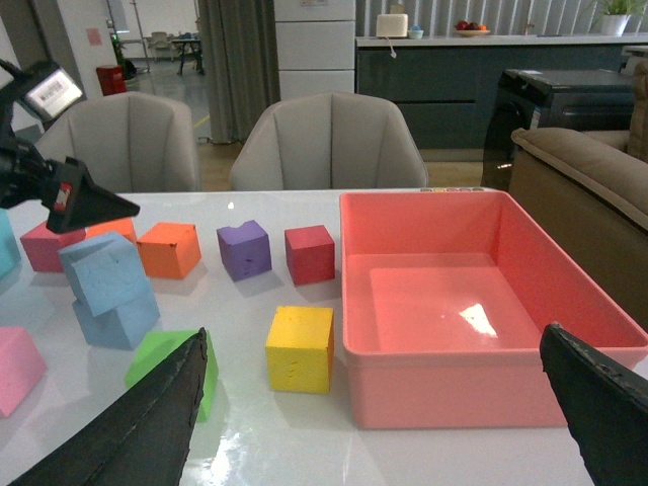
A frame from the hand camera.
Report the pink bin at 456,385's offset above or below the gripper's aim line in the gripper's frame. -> down: 19.2 centimeters
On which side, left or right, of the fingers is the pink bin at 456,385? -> right
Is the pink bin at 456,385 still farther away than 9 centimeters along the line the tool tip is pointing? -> yes
